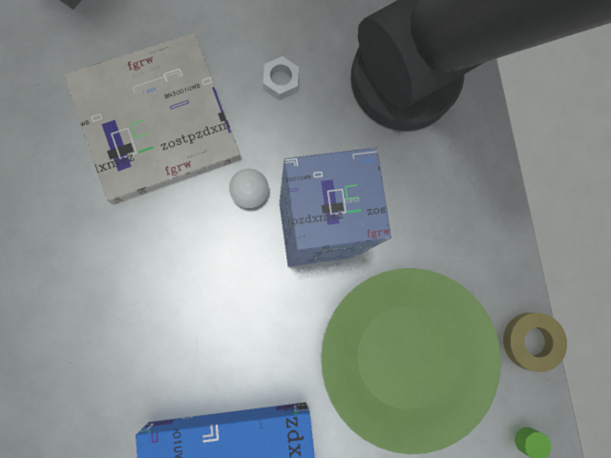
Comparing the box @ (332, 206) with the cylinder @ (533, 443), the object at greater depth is the cylinder.
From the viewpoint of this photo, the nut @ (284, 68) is 62.7 cm away.
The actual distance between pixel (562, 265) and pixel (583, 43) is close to 56.9 cm.
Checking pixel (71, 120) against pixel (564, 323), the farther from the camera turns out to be pixel (564, 323).
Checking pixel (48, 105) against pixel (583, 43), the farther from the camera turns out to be pixel (583, 43).
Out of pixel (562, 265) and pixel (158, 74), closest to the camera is pixel (158, 74).
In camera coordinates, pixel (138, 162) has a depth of 59.0 cm.
